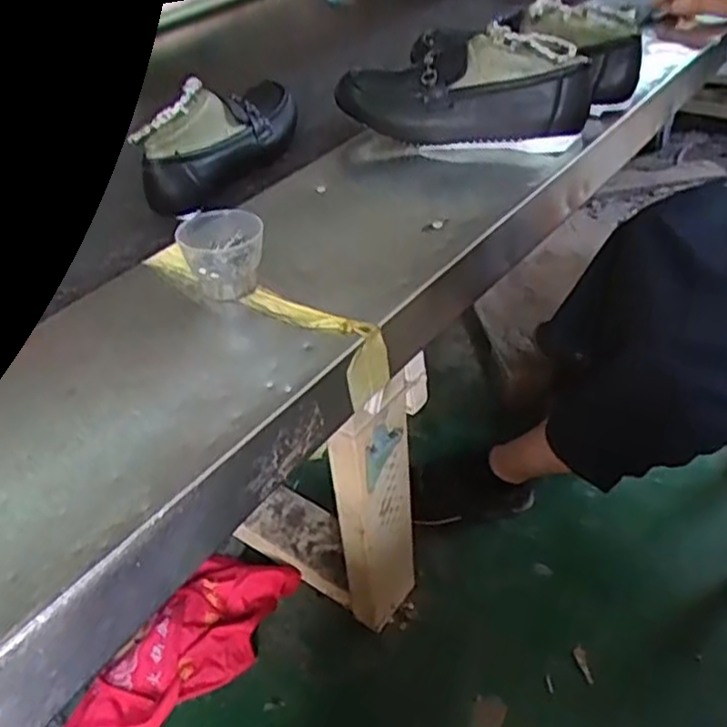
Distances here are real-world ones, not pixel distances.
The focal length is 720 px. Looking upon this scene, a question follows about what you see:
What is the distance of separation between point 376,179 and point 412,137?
0.194 feet

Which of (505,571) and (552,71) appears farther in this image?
(505,571)

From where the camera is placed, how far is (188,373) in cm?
49.1

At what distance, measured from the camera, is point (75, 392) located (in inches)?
19.13

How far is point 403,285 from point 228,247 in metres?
0.136

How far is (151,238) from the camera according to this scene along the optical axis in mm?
728

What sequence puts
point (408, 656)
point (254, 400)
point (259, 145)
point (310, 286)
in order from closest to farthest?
point (254, 400) → point (310, 286) → point (259, 145) → point (408, 656)

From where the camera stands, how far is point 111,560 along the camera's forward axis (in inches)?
14.96

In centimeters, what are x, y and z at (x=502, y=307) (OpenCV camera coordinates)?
(28.0, -11.4, 145.9)

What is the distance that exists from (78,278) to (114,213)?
13.7 cm

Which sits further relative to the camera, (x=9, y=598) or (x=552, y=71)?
(x=552, y=71)

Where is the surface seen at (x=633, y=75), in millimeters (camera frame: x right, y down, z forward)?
(268, -286, 721)

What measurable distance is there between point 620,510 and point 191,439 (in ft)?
3.172

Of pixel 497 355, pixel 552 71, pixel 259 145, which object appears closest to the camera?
pixel 552 71

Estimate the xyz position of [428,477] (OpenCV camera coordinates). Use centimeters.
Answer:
(11.0, 19.3, 123.0)

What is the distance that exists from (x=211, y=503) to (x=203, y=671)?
0.727 meters

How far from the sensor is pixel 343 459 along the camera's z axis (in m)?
0.829

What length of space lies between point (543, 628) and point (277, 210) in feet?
2.500

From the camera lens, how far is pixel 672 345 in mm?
836

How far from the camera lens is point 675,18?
40.25 inches

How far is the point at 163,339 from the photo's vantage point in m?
0.522

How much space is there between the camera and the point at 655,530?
1.201 m

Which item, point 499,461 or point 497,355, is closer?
point 499,461
